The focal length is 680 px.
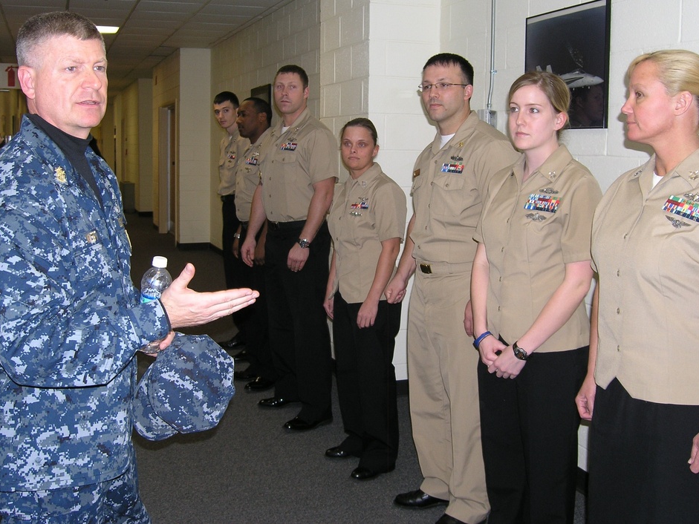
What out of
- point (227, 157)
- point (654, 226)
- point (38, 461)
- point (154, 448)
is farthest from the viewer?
point (227, 157)

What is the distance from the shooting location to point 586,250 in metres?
2.08

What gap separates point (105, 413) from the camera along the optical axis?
1.39 metres

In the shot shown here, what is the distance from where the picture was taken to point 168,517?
270cm

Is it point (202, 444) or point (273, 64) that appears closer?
point (202, 444)

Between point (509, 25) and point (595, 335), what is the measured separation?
5.88 feet

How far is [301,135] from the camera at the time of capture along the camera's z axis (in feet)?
12.4

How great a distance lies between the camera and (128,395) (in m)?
1.45

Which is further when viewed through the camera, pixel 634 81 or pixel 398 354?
pixel 398 354

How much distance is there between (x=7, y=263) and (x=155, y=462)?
2.27m

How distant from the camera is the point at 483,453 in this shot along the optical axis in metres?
2.42

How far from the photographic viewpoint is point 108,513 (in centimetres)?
154

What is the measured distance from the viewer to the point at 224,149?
18.0 feet

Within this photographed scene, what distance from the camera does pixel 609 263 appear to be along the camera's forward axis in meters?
1.87

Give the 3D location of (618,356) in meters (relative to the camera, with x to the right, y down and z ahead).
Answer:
(0.73, 0.26, 1.83)

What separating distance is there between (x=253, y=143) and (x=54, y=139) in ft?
11.0

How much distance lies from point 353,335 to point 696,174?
176cm

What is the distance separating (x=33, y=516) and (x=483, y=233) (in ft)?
5.26

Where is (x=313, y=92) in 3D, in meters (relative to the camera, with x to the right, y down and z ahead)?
(-0.30, -1.41, 5.59)

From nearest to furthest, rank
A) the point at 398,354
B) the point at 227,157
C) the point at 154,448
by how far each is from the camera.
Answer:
1. the point at 154,448
2. the point at 398,354
3. the point at 227,157

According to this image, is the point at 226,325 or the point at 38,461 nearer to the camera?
the point at 38,461

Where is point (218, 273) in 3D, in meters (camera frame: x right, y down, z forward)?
(-1.59, 0.14, 8.20)

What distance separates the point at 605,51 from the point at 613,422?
1487mm
